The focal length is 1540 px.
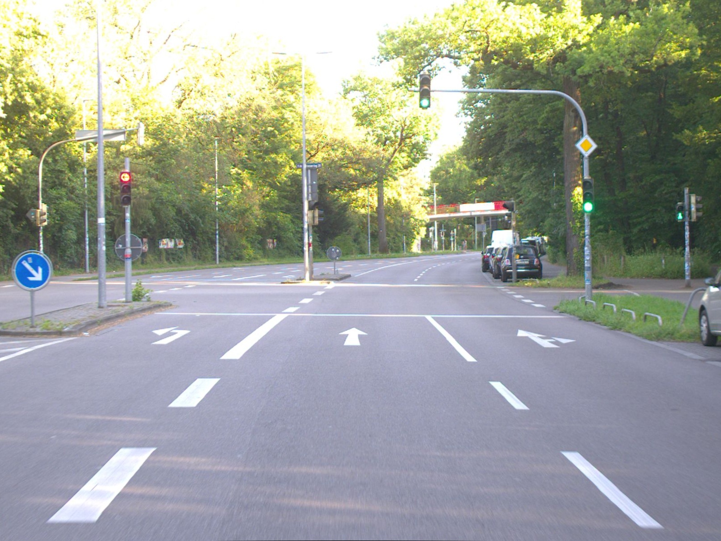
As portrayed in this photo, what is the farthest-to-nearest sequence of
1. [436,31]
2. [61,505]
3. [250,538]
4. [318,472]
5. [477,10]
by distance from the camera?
1. [436,31]
2. [477,10]
3. [318,472]
4. [61,505]
5. [250,538]

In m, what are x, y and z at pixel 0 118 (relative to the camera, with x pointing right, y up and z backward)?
(-12.89, 5.41, -55.12)

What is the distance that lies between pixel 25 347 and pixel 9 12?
3565cm

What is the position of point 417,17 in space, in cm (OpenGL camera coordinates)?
(214, 946, -5817)

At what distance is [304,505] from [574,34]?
44.7 metres

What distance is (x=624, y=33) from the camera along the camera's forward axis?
1995 inches

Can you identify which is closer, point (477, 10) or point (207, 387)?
point (207, 387)

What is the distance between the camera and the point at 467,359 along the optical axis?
20973mm

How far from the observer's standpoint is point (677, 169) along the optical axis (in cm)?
6717

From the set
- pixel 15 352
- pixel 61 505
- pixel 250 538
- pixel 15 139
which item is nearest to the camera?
pixel 250 538

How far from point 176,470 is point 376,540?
2778 millimetres

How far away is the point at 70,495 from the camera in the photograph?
944 cm

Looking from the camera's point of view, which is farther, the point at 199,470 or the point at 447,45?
the point at 447,45

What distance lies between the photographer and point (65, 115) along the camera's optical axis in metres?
65.9

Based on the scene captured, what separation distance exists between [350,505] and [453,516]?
71 cm

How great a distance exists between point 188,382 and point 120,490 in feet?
24.9

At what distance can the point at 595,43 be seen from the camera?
52.9m

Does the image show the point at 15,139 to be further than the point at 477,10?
Yes

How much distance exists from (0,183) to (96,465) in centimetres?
5067

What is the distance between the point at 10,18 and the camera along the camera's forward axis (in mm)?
57894

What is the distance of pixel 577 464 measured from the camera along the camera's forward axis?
1098 centimetres

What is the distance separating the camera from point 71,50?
2720 inches

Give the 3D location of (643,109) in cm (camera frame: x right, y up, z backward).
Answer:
(1227, 691, -6699)
